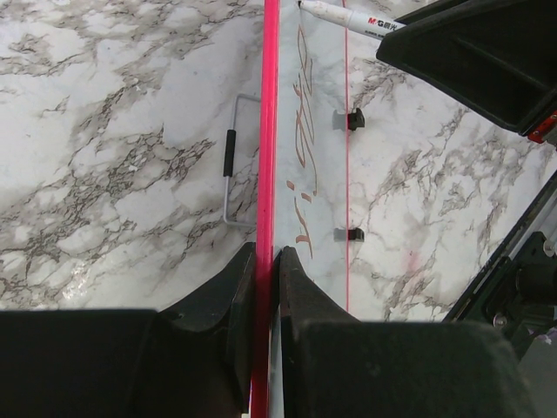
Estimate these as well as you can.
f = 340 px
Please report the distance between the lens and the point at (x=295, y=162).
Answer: 169 mm
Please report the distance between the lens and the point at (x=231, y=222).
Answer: 373 mm
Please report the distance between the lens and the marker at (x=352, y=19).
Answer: 179 mm
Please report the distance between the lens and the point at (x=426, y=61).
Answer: 173 mm
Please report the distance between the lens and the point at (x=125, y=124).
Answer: 347 mm
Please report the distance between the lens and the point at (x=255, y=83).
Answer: 410 mm
